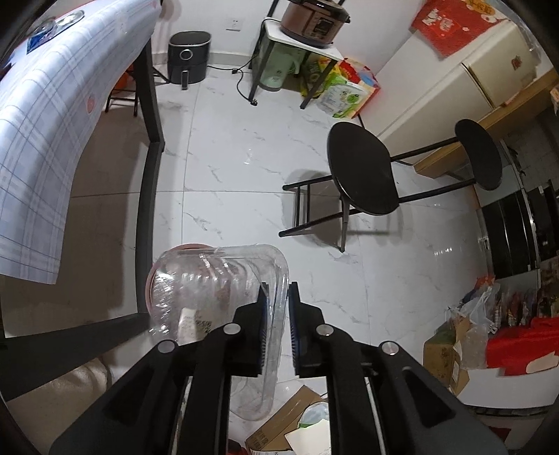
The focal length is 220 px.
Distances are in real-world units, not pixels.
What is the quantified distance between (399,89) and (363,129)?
0.729 m

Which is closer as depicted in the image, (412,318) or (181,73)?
(181,73)

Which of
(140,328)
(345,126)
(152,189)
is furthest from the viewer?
(152,189)

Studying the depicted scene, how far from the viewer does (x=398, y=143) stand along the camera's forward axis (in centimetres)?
113.2

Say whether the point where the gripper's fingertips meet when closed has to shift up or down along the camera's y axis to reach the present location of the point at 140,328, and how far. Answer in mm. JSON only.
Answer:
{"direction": "down", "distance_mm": 231}

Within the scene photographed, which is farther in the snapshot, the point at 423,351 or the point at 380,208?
the point at 423,351

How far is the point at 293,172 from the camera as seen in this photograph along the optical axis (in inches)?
39.09

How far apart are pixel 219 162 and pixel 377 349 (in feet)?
3.075

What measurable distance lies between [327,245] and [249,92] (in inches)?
36.05

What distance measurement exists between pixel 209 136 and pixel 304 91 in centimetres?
70.7

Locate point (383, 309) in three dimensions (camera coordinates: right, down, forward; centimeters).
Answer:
(54.5, 39.5, 96.9)

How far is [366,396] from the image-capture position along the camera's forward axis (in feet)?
0.143

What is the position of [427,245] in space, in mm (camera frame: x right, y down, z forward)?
(1033, 87, 1229)

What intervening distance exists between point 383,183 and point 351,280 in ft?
1.734

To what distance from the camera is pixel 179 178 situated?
0.804 m

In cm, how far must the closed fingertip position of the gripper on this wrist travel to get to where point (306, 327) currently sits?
4.7

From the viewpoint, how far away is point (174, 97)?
89.7 cm

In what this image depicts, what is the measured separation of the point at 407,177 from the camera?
1.335 meters

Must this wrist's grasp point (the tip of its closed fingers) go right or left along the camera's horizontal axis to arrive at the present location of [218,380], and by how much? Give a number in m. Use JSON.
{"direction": "left", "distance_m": 0.020}

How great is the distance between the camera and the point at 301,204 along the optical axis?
3.091ft

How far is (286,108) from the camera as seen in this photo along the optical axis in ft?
3.637

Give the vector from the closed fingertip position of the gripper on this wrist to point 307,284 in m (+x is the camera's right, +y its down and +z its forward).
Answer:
(0.121, 0.178, 0.739)

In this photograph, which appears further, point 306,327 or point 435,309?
point 435,309

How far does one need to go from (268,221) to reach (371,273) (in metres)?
0.582

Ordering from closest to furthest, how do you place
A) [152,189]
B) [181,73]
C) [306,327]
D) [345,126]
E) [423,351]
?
[306,327], [345,126], [152,189], [181,73], [423,351]

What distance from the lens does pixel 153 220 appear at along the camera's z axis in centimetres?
72.7

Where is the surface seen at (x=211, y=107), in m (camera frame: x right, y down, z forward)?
(-0.346, -0.653, 0.950)
